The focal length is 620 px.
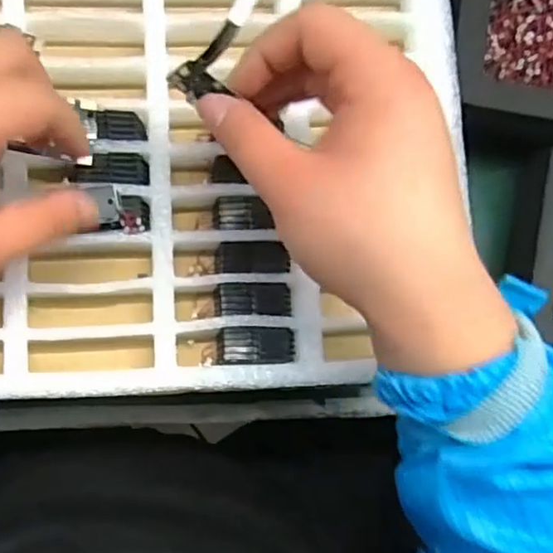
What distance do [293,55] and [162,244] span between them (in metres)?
0.114

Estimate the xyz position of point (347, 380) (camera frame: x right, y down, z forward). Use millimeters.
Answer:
(33, 55, 331)

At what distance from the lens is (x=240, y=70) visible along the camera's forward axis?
0.923 feet

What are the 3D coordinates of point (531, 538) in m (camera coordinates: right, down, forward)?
(0.098, 0.107, 0.267)

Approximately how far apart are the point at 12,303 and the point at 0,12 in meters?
0.162

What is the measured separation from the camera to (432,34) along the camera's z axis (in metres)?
0.396

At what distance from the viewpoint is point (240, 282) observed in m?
0.342

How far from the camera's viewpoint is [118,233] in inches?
12.63

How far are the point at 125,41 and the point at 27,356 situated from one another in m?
0.184

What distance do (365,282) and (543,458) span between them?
0.300 ft

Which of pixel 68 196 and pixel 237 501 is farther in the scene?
pixel 237 501

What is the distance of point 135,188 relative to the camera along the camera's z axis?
0.329m

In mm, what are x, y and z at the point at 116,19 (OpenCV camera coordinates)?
(-93, -142, 352)

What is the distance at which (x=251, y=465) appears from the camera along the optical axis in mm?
587

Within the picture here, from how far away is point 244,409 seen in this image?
41.8 cm

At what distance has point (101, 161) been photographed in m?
0.331

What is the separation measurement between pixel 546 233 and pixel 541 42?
0.405 feet

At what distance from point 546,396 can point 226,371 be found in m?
0.142

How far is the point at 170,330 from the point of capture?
0.323m
